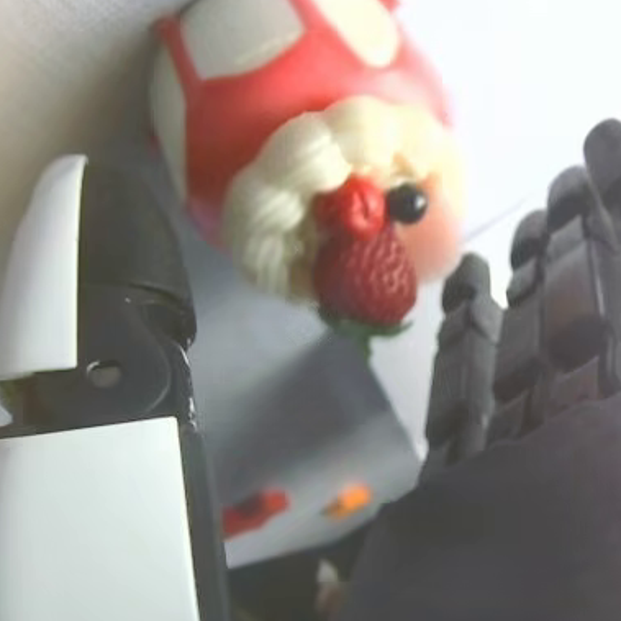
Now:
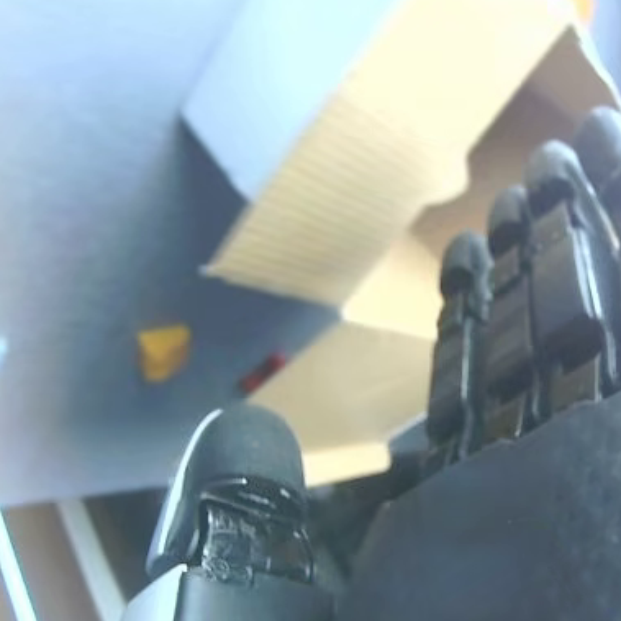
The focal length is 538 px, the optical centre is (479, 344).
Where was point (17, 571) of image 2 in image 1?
out of view
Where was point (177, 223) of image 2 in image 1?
[266, 400]
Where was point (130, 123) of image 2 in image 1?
[293, 328]
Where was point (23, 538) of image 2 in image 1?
out of view
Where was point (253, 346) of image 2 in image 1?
[249, 486]
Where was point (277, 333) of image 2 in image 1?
[278, 473]
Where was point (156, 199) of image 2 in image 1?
[264, 382]
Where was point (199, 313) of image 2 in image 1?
[222, 466]
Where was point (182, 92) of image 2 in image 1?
hidden
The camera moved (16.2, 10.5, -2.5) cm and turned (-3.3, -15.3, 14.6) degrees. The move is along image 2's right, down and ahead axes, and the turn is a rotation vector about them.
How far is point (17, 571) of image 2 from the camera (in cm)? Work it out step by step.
Same point in image 1: out of view, so can't triangulate
Depth by eye ≈ 57.4 cm
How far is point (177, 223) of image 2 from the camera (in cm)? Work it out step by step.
Same point in image 1: (266, 400)
Lens distortion: small
With the camera's turn undone = (266, 400) rotated by (3.3, 15.3, -14.6) degrees = (434, 397)
Parallax in x = 434 − 177 = 257 px
Pixels from centre = 434 − 479 = -45 px
Depth = (focal length × move right − pixels from centre × move ahead) ÷ parallax = (538 × 16.2 − (-45) × (-2.5)) ÷ 257 = (8715.6 − 112.5) ÷ 257 = 8603.1 ÷ 257 = 33.5 cm
